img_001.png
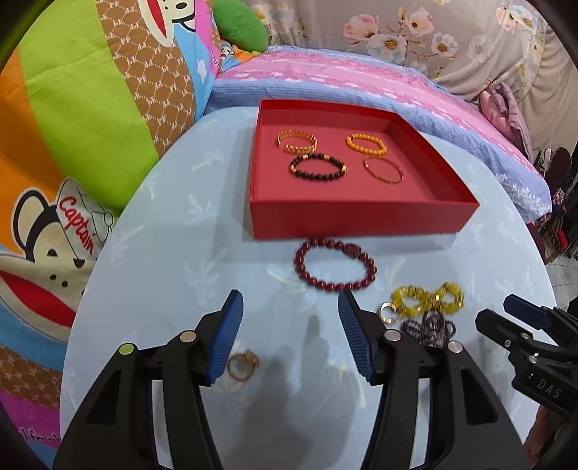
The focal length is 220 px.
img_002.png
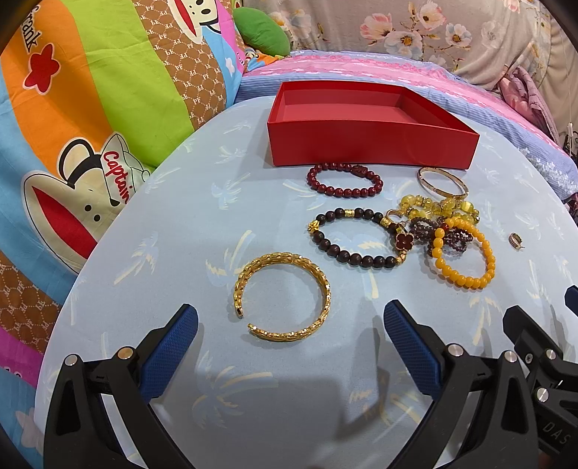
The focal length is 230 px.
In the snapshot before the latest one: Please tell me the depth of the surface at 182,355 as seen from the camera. 2.5 inches.
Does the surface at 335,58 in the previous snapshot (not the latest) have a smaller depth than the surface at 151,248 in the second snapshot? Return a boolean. False
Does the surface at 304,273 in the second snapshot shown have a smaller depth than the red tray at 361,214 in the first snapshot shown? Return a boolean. True
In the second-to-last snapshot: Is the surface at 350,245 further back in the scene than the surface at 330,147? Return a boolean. False
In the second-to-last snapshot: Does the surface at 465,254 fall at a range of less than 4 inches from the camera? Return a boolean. False
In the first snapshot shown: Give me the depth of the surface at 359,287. 6.7 inches.
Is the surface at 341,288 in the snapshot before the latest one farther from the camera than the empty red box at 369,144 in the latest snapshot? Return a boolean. False
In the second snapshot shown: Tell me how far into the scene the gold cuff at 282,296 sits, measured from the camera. 5.3 inches.
